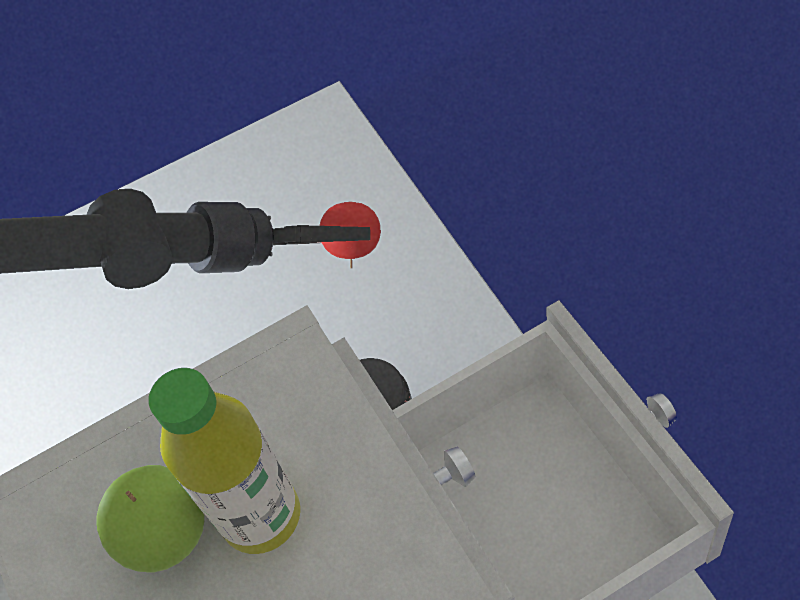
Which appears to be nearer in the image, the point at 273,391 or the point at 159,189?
the point at 273,391

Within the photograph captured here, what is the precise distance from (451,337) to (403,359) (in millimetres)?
67

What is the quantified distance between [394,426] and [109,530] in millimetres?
187

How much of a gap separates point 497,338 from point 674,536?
54.5cm

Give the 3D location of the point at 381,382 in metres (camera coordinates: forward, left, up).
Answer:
(1.160, 0.020, -0.090)

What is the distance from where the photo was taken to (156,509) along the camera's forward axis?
1.952ft

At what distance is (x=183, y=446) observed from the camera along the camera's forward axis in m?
0.53

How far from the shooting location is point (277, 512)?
60.3 centimetres

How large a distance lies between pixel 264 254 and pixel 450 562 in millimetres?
499

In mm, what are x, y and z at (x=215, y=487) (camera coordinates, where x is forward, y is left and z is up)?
(546, 95, -96)

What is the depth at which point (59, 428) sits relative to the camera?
53.45 inches

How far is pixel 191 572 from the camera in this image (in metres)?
0.63

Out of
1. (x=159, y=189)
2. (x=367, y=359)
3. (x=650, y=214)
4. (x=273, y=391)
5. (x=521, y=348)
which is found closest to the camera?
(x=273, y=391)

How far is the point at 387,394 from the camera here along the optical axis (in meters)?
1.15

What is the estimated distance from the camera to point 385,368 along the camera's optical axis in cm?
116.8

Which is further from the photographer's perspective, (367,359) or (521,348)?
(367,359)

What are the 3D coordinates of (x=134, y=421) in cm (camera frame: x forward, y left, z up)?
(69.0, 17.2, -7.9)

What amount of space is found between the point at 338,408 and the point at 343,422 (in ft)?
0.04

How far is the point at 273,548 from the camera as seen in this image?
24.75 inches

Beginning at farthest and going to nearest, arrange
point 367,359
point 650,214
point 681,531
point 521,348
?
point 650,214 > point 367,359 > point 521,348 > point 681,531

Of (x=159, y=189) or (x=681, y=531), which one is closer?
(x=681, y=531)

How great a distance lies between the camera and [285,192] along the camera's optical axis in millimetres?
1515

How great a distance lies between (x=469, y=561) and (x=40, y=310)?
101.7 cm
